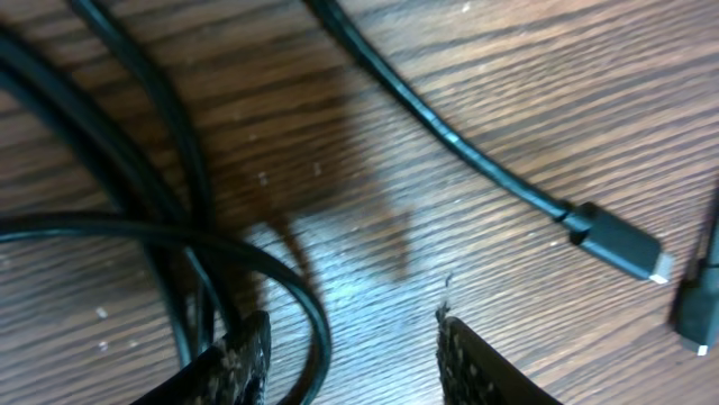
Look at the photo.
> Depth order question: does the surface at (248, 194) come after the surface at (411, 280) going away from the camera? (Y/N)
N
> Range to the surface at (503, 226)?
108mm or so.
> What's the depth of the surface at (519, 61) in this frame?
It's about 88mm away.
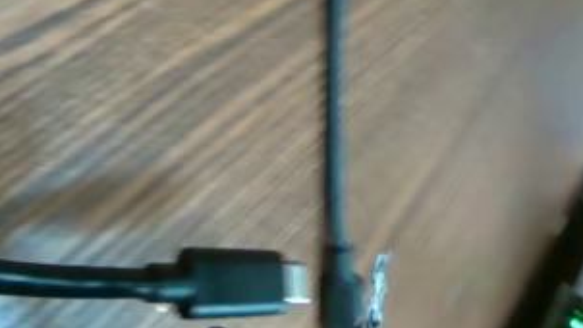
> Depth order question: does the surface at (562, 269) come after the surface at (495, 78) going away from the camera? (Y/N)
Y
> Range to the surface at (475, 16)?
220mm or so.
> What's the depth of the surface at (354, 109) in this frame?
It's about 172mm away.
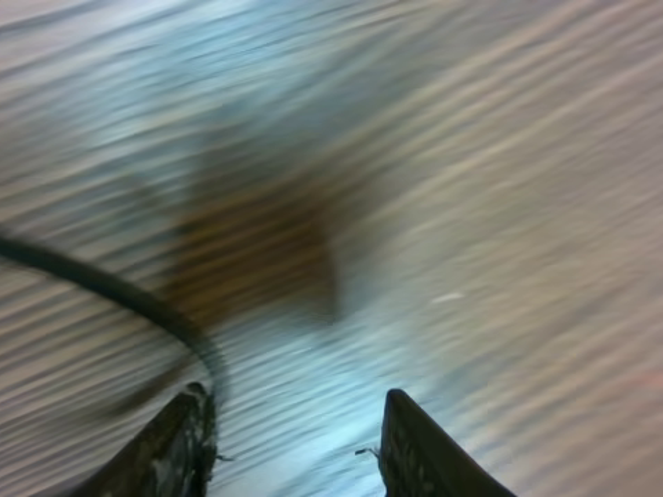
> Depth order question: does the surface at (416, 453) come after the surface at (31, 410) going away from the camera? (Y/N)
N
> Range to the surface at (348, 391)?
127mm or so.
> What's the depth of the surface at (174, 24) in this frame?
It's about 98mm away.
